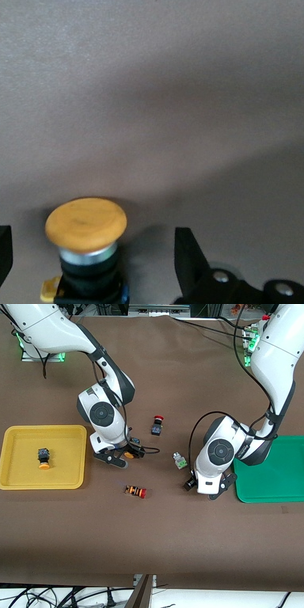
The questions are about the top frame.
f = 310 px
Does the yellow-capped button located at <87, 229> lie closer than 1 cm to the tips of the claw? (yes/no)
no
